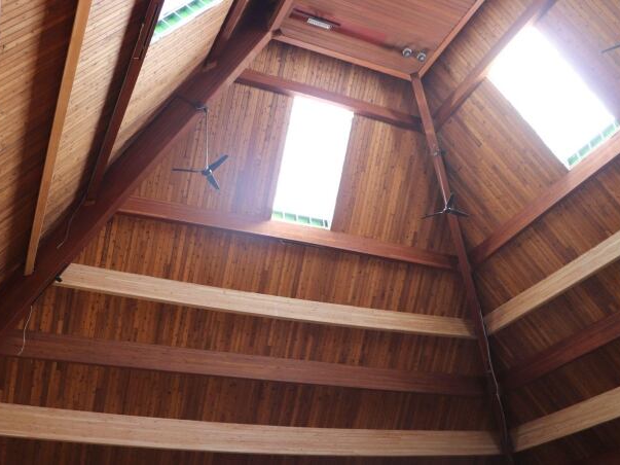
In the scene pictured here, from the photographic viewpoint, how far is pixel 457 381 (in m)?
10.6

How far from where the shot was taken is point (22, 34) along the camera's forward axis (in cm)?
377

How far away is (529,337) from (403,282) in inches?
84.0

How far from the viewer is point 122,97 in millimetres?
5749

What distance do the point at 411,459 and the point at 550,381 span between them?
107 inches

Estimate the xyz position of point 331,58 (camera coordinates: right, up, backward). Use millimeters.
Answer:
(325, 2635, -9451)

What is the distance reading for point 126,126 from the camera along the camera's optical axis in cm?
678

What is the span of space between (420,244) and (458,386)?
2.48 m

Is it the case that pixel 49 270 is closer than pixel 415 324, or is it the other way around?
pixel 49 270

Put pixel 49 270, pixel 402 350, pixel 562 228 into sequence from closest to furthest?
1. pixel 49 270
2. pixel 562 228
3. pixel 402 350

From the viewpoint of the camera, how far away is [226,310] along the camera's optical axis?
9031 millimetres

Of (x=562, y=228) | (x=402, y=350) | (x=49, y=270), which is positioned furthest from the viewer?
(x=402, y=350)

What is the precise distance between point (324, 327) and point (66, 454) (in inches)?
169

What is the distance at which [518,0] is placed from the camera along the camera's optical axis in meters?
8.01

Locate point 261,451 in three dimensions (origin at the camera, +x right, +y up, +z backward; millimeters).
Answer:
(-725, -3273, -9334)

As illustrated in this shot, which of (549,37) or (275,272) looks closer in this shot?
(549,37)

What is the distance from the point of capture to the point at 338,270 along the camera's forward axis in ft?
32.5

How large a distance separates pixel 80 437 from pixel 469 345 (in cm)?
638

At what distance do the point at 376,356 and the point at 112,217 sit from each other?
477 cm

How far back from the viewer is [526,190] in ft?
29.9

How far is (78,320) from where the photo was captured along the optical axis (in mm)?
8691

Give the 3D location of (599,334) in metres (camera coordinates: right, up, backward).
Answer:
(4.01, -1.42, -8.77)
